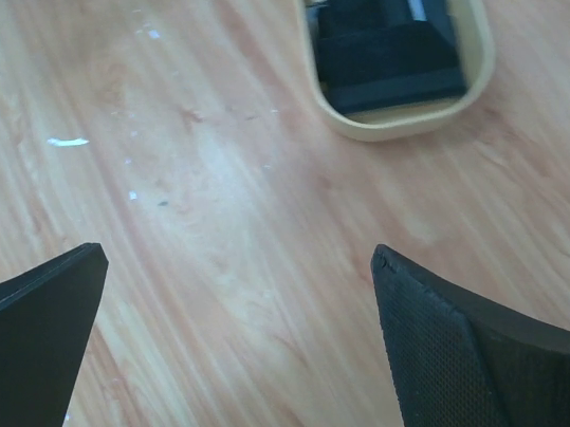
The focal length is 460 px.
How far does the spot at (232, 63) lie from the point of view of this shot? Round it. Around 0.33m
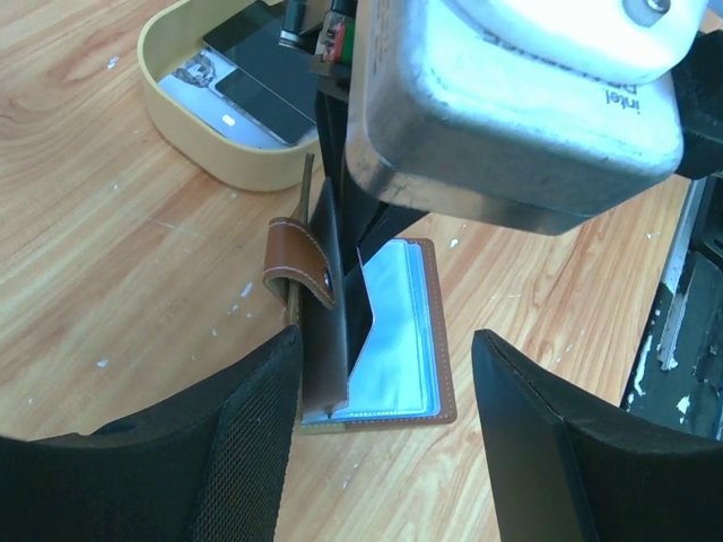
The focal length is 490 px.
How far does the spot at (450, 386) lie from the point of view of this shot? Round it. Around 0.25m
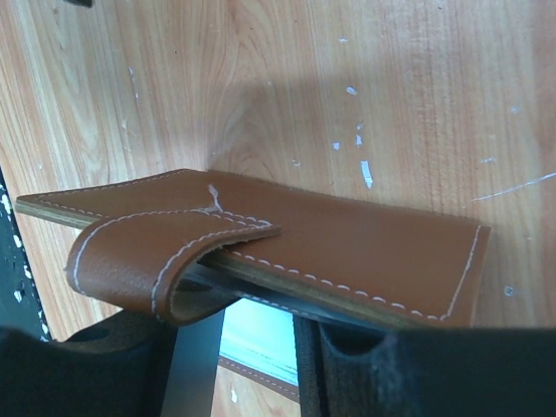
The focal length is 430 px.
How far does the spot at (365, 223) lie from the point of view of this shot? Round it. Around 0.12m
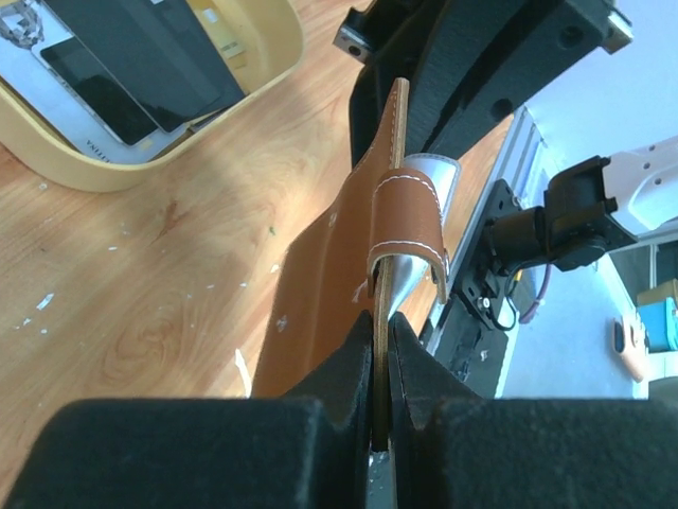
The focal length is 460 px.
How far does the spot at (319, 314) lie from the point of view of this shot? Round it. Around 0.15m
